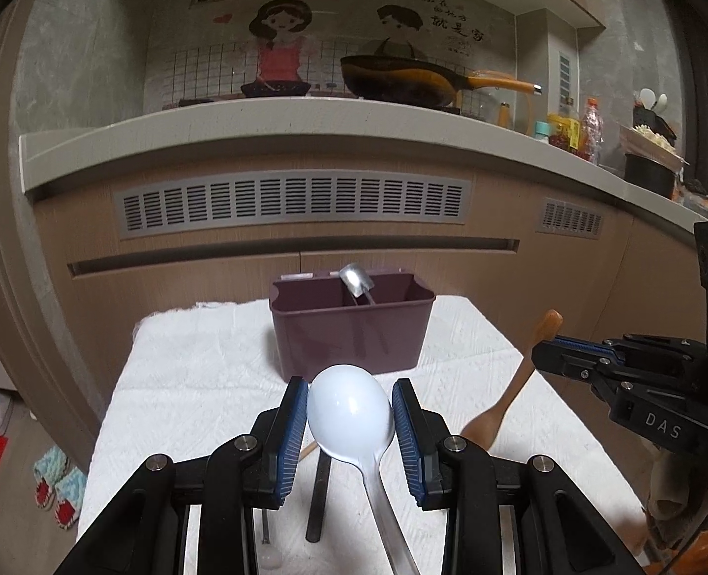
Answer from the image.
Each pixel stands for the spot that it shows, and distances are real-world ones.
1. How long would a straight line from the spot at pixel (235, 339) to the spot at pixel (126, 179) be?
roughly 30.8 cm
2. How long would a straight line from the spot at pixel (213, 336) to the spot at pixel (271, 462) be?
roughly 39.3 cm
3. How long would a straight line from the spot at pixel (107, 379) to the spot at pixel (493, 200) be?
roughly 88.0 cm
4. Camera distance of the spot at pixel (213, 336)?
roughly 41.1 cm
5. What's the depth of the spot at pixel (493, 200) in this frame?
roughly 50.6 cm
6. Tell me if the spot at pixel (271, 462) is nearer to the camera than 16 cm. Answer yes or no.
yes
